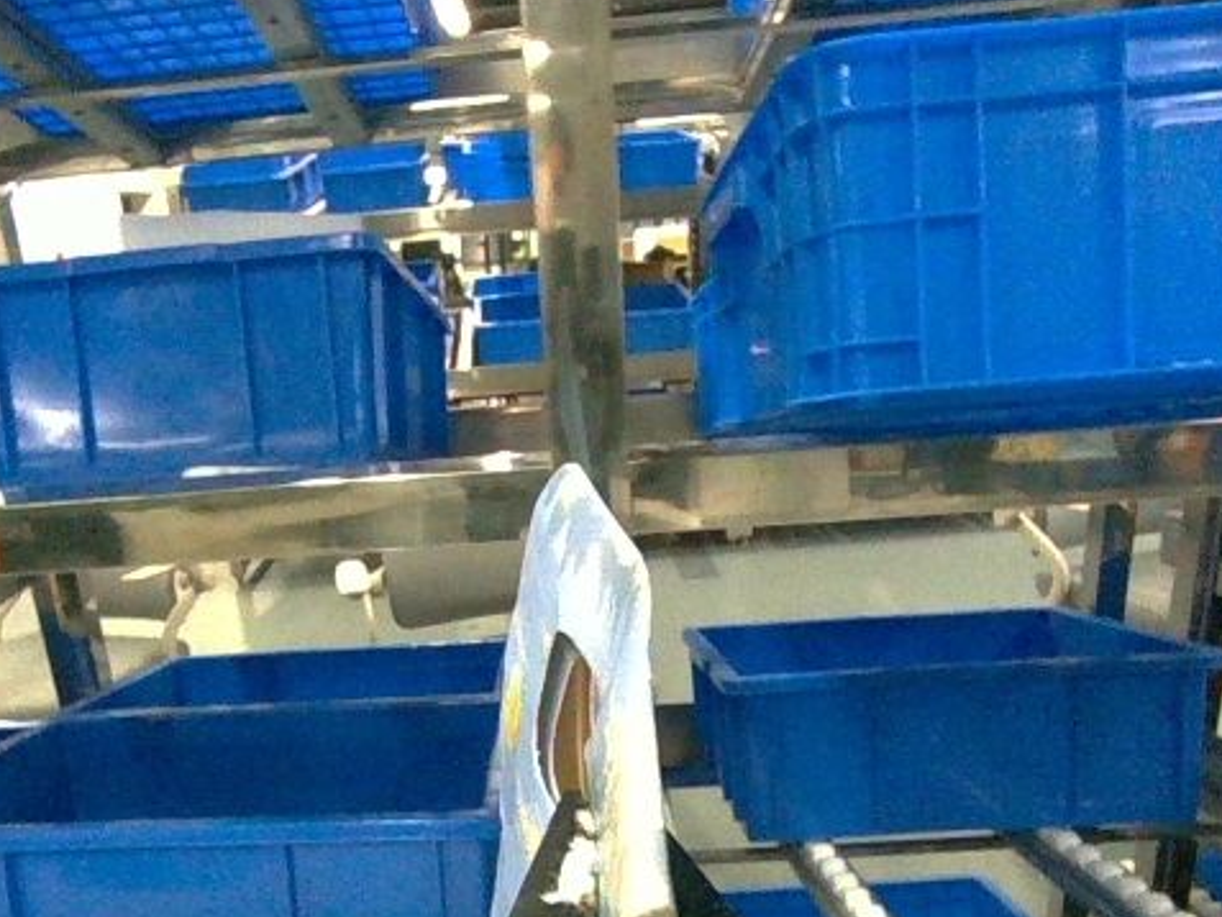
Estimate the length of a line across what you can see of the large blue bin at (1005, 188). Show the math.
Physical span ~ 18.1 cm
Edges: (993, 25), (1024, 426)
Span in the image = sqrt((1024 - 993)**2 + (426 - 25)**2) = 402 px
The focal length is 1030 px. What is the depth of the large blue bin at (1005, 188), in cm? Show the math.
Depth = focal length * physical span / span in the image = 1030 * 18.1 / 402 = 46.4 cm
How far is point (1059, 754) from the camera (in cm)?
100.8
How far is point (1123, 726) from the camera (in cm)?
100.2
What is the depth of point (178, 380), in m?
0.789
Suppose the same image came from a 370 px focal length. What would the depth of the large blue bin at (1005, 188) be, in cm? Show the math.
Depth = focal length * physical span / span in the image = 370 * 18.1 / 402 = 16.7 cm
